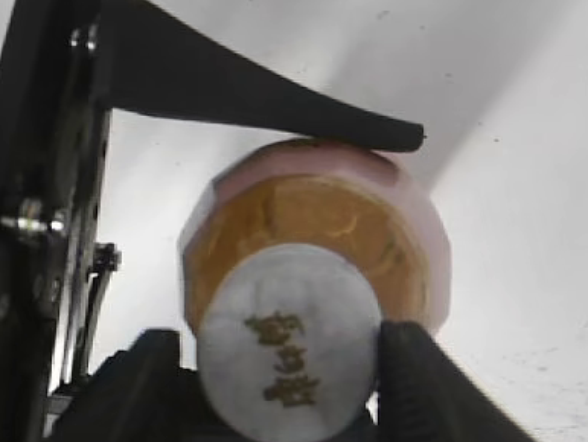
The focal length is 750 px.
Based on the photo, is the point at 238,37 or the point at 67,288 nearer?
the point at 67,288

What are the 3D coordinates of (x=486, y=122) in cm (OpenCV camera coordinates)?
(7.9, -4.0, 30.9)

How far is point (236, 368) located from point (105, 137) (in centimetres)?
7.0

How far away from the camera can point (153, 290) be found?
1.113 ft

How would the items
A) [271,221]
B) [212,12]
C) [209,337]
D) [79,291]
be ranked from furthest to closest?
[212,12] > [79,291] > [271,221] > [209,337]

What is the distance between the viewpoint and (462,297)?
323 millimetres

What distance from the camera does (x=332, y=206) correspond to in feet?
0.466

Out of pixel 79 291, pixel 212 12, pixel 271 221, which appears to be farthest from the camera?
pixel 212 12

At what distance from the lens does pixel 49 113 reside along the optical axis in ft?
0.469

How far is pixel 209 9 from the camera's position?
316mm

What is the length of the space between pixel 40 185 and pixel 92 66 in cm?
2.6

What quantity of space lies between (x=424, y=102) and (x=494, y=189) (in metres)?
0.047

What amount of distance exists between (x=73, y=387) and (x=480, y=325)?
0.204 meters

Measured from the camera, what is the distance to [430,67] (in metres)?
0.308

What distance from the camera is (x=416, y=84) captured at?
310mm

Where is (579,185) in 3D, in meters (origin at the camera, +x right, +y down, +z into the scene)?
(0.117, -0.015, 0.309)

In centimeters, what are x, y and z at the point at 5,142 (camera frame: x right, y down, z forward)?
(-5.1, -1.4, 13.3)

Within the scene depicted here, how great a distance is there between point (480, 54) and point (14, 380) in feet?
0.737

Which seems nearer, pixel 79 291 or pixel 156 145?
pixel 79 291

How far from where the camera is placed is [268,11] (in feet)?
1.026

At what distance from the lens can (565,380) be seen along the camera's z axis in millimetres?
323

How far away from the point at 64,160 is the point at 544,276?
230 millimetres
